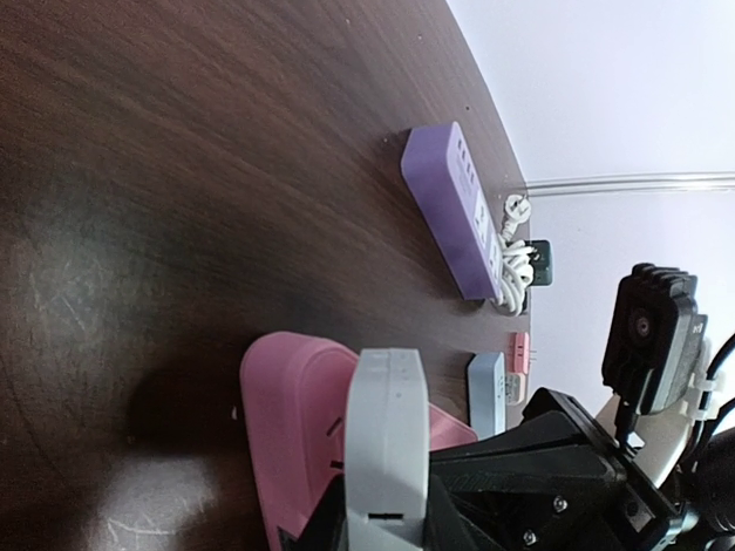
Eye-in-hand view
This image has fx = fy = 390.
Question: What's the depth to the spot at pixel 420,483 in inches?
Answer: Roughly 2.7 inches.

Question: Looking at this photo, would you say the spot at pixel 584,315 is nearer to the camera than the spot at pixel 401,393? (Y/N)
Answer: N.

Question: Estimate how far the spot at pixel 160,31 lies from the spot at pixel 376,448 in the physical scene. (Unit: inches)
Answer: Roughly 5.1 inches.

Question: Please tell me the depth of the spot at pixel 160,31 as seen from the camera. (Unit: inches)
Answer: Roughly 3.7 inches.

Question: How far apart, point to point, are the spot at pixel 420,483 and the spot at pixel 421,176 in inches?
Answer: Roughly 7.8 inches.

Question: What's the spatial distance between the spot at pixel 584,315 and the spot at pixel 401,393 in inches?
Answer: Roughly 32.2 inches.

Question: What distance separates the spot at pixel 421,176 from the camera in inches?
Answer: Roughly 9.3 inches.

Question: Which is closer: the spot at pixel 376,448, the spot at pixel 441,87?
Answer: The spot at pixel 376,448.

